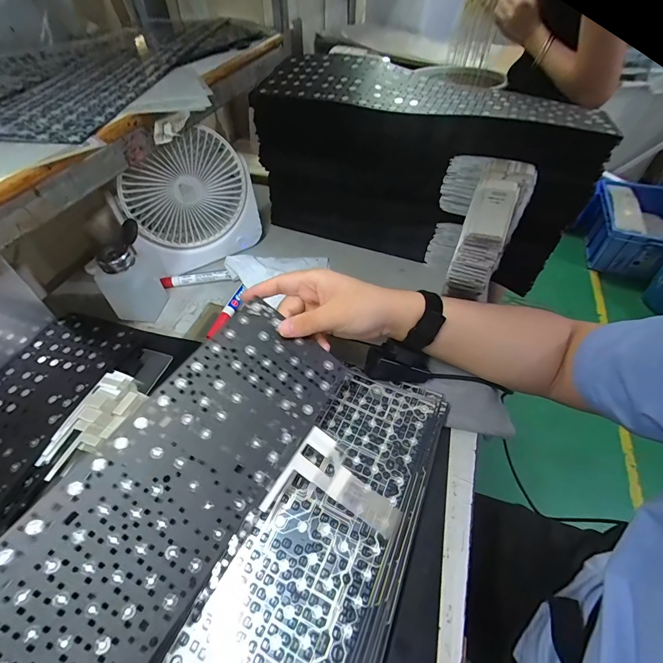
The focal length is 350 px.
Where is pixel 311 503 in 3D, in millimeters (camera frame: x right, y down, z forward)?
(-18, 154, 311)

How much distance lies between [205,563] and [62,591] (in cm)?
8.6

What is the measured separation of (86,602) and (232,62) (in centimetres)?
52.5

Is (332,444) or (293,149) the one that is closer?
(332,444)

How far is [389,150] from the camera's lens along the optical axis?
0.448 meters

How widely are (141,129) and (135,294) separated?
0.728ft

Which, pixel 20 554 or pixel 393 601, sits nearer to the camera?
pixel 20 554

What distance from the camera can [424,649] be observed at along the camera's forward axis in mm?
261

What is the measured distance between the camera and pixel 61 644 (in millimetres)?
211

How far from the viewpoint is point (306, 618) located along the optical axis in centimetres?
26.2

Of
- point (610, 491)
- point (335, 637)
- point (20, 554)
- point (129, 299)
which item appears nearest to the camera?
point (20, 554)

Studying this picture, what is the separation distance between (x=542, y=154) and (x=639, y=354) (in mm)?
255

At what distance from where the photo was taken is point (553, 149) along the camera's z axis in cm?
39.2

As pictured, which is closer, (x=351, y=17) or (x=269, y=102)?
(x=269, y=102)

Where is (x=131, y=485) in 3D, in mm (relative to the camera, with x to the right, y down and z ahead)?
(-148, 114, 256)

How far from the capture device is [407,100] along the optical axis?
1.382ft

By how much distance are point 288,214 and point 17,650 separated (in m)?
0.576

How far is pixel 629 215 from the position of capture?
215.2cm

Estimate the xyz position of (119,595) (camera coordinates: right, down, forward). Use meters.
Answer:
(-0.140, 0.175, 0.229)

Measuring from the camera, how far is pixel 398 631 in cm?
26.9

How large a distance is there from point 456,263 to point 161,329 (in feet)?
1.299

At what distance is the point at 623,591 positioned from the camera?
1.008 feet

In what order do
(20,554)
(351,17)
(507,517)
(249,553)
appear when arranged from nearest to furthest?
(20,554), (249,553), (507,517), (351,17)
